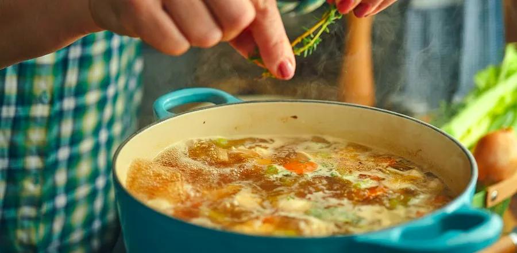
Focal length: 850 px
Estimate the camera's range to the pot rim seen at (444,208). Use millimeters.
515

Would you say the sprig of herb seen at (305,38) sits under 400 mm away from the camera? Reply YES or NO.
NO

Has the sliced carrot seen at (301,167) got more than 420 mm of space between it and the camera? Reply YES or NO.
YES

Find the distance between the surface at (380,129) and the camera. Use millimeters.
693

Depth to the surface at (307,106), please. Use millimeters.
714

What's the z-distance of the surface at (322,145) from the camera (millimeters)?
707

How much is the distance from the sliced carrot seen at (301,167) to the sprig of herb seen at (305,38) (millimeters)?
102

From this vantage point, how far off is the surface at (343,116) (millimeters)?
702

